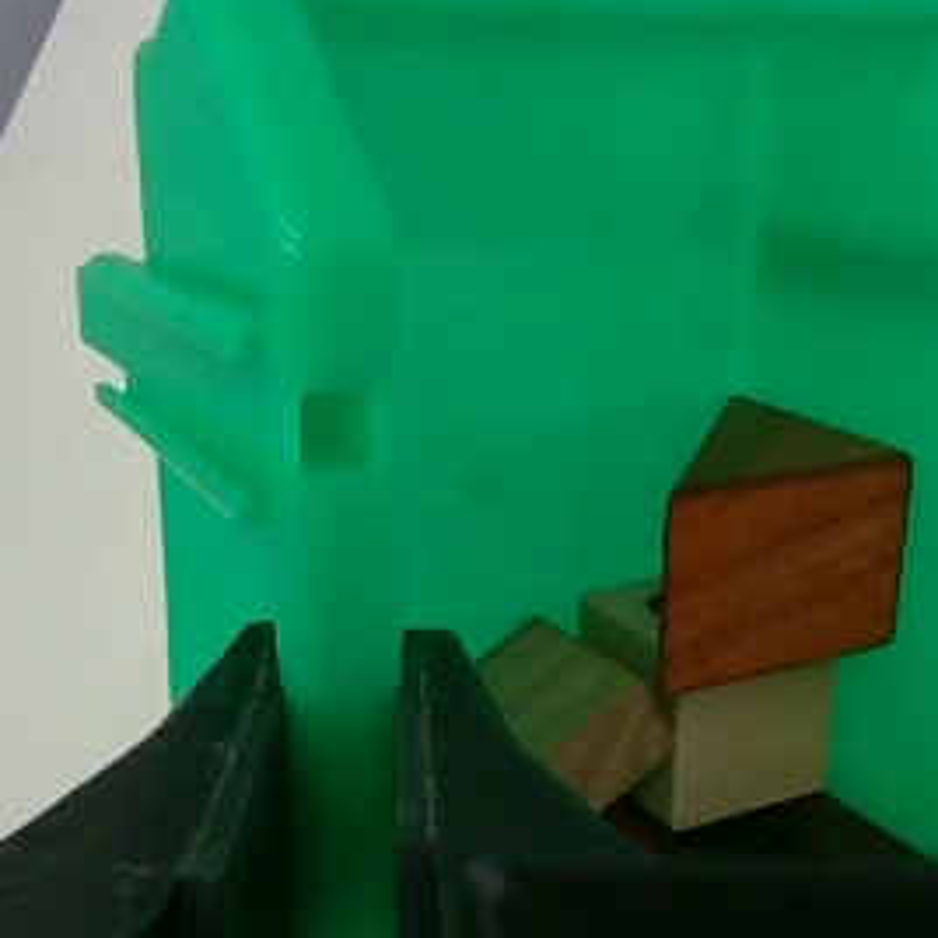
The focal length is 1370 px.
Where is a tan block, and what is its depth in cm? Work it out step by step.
Pixel: (582, 715)
Edge pixels: (507, 637), (646, 775)
Apparent span = sqrt((646 - 507)**2 + (775 - 637)**2) = 196 px
Actual span ~ 3.1 cm
Distance = focal length * actual span / apparent span = 1370 * 3.1 / 196 = 21.7 cm
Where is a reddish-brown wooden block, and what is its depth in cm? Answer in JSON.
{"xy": [785, 516], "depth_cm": 20.2}
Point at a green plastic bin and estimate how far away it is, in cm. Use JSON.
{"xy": [551, 141], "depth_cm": 19.9}
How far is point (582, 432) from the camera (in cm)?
21.4
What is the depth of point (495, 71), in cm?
19.1
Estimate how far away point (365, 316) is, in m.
0.116
